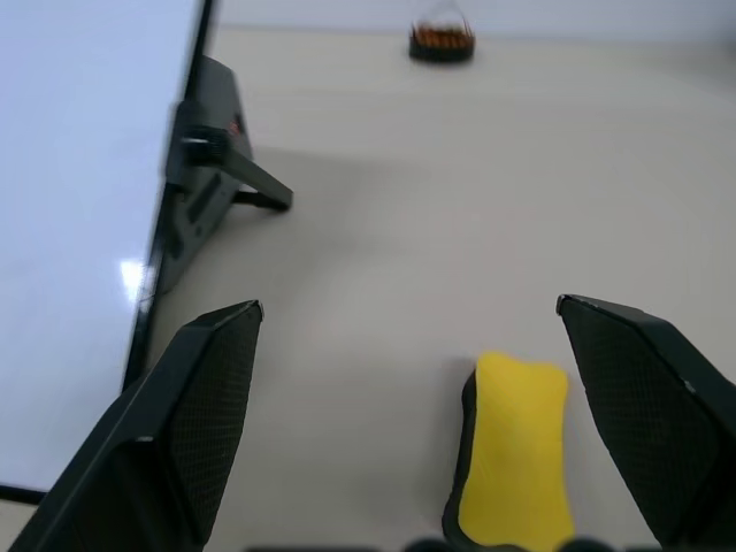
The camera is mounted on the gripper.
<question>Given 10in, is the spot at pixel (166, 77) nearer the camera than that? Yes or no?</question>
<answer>yes</answer>
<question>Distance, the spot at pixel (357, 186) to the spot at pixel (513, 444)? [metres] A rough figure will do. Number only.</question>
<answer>0.18</answer>
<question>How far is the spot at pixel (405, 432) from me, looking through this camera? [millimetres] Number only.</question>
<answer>163</answer>
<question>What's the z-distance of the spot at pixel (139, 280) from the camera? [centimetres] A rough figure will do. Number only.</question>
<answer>15</answer>
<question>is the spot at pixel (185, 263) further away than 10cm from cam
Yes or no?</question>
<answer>yes</answer>
